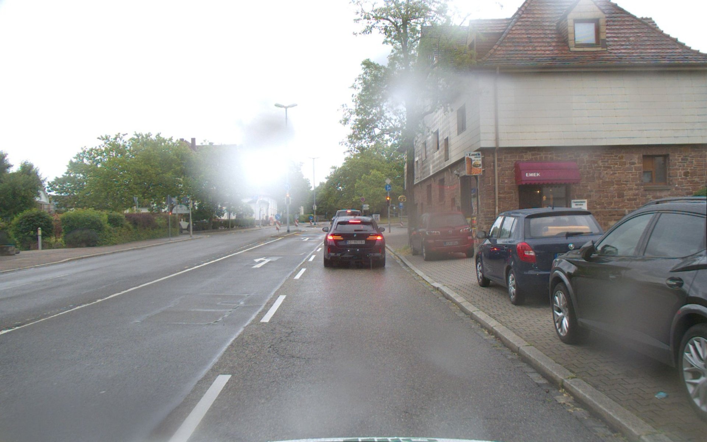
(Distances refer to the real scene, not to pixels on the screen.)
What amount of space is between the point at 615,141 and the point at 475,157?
18.4 feet

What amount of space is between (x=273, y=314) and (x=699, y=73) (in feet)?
72.0

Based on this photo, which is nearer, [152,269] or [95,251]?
[152,269]

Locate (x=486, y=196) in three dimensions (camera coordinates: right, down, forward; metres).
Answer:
(5.06, -0.81, 23.64)

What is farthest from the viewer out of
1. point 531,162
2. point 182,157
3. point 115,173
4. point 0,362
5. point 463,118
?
point 182,157

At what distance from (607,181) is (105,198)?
190 feet

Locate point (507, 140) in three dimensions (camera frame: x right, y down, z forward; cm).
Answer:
(581, -287, 2335)

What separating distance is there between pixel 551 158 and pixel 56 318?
64.3 feet

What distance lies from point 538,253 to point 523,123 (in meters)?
15.3

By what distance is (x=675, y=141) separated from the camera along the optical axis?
2370 centimetres

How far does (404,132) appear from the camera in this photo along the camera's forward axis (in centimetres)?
2284

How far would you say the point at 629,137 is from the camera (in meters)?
23.6

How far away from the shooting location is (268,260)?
21.0 m

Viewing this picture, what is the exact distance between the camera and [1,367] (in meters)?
5.75

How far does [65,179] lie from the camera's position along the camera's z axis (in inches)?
2850

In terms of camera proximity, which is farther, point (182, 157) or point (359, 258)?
point (182, 157)

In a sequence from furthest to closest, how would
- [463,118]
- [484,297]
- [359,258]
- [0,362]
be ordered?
[463,118] → [359,258] → [484,297] → [0,362]

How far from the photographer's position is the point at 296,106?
165 ft

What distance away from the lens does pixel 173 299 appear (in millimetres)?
10789

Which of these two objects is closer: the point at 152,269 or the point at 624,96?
the point at 152,269

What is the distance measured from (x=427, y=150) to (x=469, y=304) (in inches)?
1032

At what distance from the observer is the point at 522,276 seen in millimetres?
9194

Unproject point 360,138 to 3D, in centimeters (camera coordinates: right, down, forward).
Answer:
(6, -330, 2599)
